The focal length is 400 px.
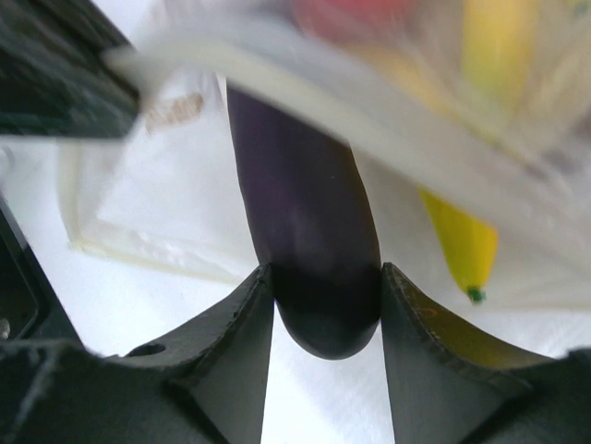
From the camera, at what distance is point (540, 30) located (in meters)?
0.194

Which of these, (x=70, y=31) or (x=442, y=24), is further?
(x=442, y=24)

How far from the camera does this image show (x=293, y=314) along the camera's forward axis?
140 mm

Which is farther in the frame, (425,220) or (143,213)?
(143,213)

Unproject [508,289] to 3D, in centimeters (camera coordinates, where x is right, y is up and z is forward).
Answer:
(9.9, -3.1, 17.8)

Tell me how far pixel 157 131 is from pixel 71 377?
0.928 feet

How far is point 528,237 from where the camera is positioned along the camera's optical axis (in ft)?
0.585

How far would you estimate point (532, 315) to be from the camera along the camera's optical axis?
17.1cm

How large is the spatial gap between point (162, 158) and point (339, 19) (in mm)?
152

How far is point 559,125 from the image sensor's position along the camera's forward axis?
7.20 inches

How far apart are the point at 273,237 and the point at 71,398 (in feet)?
0.333

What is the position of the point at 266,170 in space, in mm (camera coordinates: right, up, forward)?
(-10, 18, 139)

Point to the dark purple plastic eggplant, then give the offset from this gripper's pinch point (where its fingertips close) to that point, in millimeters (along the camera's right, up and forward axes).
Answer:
(305, 203), offset (-7, 25, -16)

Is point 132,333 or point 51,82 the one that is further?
point 132,333

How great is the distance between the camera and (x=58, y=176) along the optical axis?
338mm

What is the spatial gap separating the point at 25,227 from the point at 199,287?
18.5cm

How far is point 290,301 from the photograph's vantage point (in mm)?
139

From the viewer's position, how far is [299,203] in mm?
134
